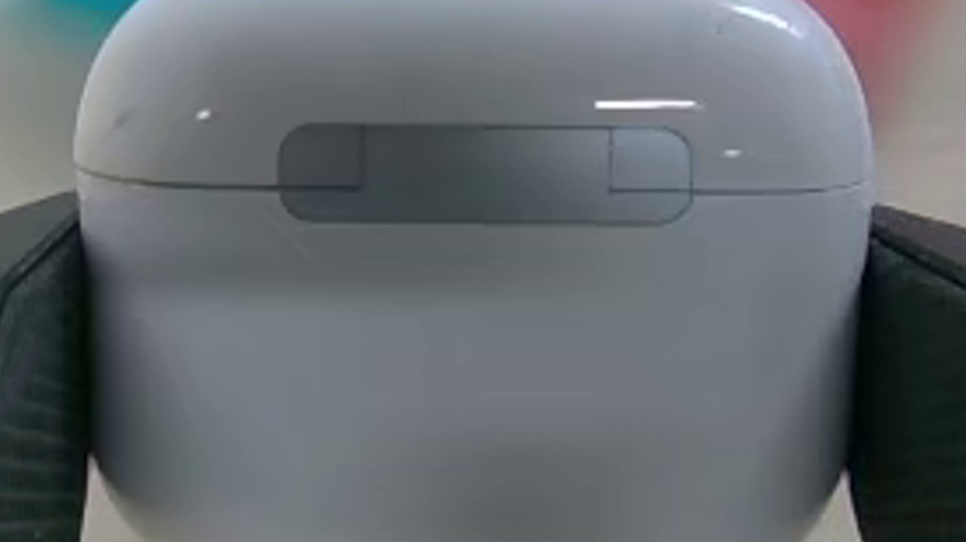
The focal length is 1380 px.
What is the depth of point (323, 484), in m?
0.09
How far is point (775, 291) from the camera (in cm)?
8.6
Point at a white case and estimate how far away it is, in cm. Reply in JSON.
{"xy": [467, 264], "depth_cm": 8.5}
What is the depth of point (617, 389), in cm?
8.6
